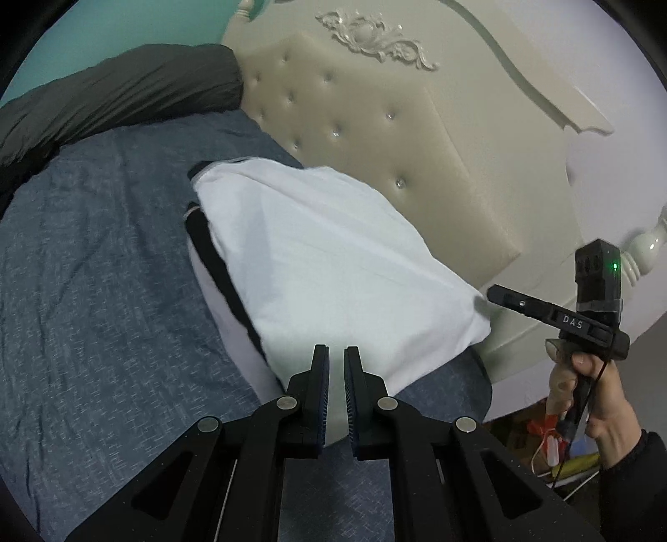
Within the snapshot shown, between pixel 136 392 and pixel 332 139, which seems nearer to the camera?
pixel 136 392

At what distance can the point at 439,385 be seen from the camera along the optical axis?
1.302ft

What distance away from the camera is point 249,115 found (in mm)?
692

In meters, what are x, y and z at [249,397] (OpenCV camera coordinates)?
(-0.107, 0.145, 0.286)

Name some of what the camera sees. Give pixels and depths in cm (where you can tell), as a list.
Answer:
- blue bedspread [83,292]
- white garment [334,257]
- cream tufted headboard [395,146]: 46.0 cm

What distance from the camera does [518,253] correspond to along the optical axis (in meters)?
0.377

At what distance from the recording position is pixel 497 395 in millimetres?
546

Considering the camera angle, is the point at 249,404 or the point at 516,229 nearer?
the point at 249,404

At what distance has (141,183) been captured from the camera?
0.399m

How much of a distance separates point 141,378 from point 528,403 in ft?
2.784

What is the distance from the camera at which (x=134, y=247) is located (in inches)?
12.92

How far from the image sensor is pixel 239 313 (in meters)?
0.268

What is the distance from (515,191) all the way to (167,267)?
588mm

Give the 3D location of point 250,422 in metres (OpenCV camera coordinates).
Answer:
(-0.025, 0.041, 0.064)

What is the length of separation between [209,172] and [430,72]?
439mm

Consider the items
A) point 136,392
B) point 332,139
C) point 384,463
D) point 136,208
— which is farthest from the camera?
point 332,139

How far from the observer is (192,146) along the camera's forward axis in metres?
0.522

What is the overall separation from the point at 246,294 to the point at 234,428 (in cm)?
15.5
